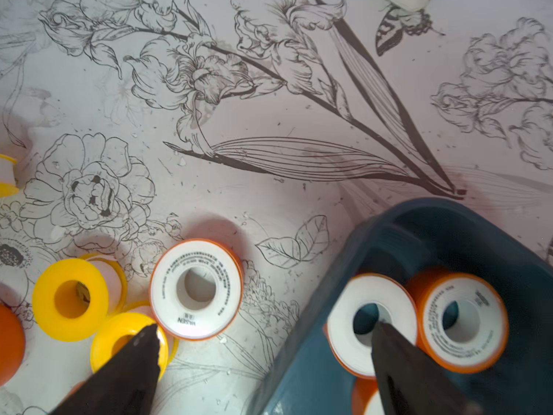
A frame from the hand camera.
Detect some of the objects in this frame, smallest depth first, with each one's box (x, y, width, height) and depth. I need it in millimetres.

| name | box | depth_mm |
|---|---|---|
| orange and white tape roll | [325, 273, 92, 106] | 186 |
| yellow tape spool | [90, 312, 79, 67] | 187 |
| orange and white tape roll | [406, 268, 102, 106] | 189 |
| yellow tape spool | [32, 254, 95, 88] | 198 |
| yellow tape spool | [123, 301, 57, 65] | 204 |
| orange and white tape roll | [149, 239, 94, 102] | 214 |

